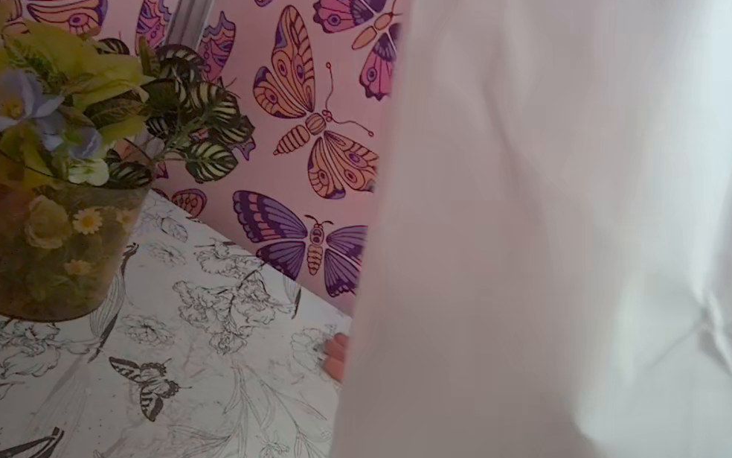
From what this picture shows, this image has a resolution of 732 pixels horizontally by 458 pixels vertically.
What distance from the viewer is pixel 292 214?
2.935ft

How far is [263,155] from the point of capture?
885 mm

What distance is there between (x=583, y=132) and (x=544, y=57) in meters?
0.016

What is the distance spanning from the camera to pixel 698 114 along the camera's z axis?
0.306ft

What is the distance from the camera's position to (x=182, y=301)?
69.3 centimetres

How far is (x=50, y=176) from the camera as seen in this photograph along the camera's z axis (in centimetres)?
49.3

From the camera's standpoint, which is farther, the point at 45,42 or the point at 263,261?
the point at 263,261

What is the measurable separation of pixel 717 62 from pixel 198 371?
599 millimetres

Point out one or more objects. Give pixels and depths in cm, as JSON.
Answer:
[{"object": "plant pot", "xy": [45, 252], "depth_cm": 52.4}]

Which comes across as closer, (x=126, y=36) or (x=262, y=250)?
(x=126, y=36)

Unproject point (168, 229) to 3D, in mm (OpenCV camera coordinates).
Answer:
(-310, 3, 825)

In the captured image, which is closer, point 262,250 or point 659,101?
point 659,101

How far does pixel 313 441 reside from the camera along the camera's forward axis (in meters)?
0.585

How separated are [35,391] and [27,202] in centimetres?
16.4

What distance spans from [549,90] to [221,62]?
85.1 cm

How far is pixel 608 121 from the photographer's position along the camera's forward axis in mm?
96

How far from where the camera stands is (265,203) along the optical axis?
903 millimetres

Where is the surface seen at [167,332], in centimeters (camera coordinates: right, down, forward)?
(-24.1, 12.0, 62.9)
